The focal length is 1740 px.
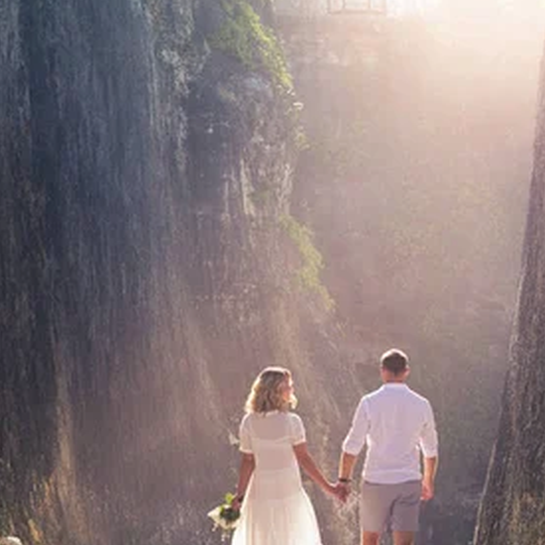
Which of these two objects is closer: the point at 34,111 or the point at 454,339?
the point at 34,111

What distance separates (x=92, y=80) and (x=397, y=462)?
2112 cm

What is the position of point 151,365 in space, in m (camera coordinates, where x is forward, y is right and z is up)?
(35.77, -2.48, -1.91)

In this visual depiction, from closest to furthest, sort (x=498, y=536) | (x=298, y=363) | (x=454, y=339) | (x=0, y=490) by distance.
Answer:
1. (x=0, y=490)
2. (x=498, y=536)
3. (x=298, y=363)
4. (x=454, y=339)

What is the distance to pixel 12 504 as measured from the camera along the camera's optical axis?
21.7 m

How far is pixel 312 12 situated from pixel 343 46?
157 inches

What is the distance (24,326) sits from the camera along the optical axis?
25.3 meters

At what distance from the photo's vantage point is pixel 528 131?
215 ft

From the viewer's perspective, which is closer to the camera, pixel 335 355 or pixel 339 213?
pixel 335 355

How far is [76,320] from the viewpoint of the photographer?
99.5ft

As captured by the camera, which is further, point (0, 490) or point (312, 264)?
point (312, 264)

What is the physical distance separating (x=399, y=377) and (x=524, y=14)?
63293 millimetres

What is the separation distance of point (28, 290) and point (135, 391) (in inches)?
324

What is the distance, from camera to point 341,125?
6261 centimetres

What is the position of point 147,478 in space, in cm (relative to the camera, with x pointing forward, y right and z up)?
(3378, -242, -400)

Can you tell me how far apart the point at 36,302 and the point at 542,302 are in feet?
27.2

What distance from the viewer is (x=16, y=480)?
2255cm

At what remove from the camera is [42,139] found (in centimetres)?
2970

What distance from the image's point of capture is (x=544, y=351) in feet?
91.2

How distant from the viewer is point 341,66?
2494 inches

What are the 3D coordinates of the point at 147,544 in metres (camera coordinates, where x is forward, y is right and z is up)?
(33.12, -2.38, -5.17)

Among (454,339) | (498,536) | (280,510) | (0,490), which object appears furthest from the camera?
(454,339)

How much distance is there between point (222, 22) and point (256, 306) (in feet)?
24.8
